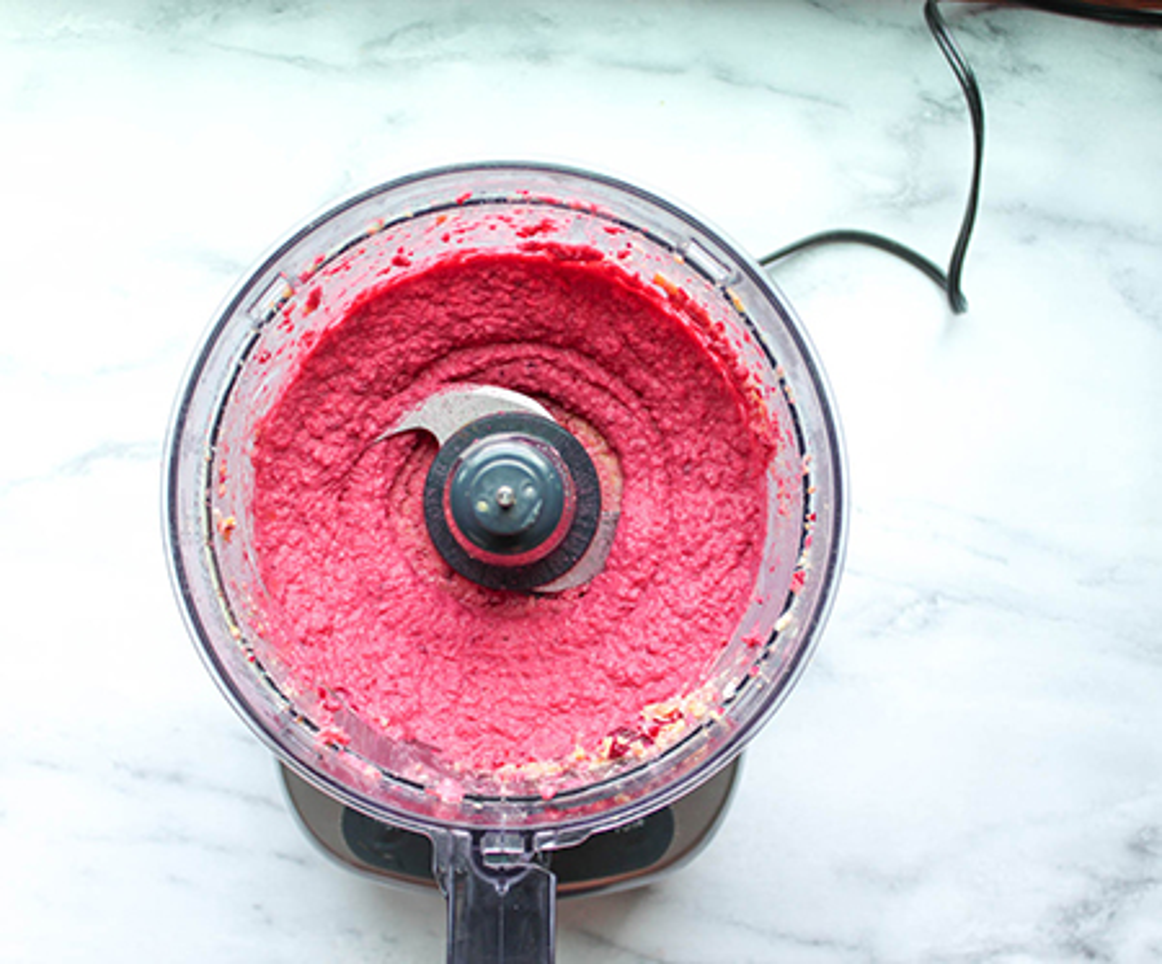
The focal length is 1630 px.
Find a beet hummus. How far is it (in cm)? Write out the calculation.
Pixel: (450, 621)
Opposite edges: (336, 724), (672, 290)
Apparent size = √((672 - 336)² + (724 - 290)²) = 549 px
True size ≈ 19.3 cm
Distance from the camera = focal length × true size / apparent size = 1630 × 19.3 / 549 = 57.3 cm
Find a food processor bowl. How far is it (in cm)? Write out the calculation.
Pixel: (244, 613)
Opposite edges: (491, 954), (507, 164)
Apparent size = √((507 - 491)² + (954 - 164)²) = 790 px
True size ≈ 26.4 cm
Distance from the camera = focal length × true size / apparent size = 1630 × 26.4 / 790 = 54.5 cm
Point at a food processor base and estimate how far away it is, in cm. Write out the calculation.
Pixel: (569, 867)
Opposite edges: (305, 830), (708, 841)
Apparent size = √((708 - 305)² + (841 - 830)²) = 403 px
True size ≈ 14.0 cm
Distance from the camera = focal length × true size / apparent size = 1630 × 14.0 / 403 = 56.6 cm
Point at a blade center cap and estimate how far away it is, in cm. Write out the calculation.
Pixel: (507, 494)
Opposite edges: (486, 438), (528, 551)
Apparent size = √((528 - 486)² + (551 - 438)²) = 121 px
True size ≈ 4.0 cm
Distance from the camera = focal length × true size / apparent size = 1630 × 4.0 / 121 = 53.9 cm
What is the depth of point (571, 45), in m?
0.617
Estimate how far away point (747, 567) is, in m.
0.566
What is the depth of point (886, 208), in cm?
62.1
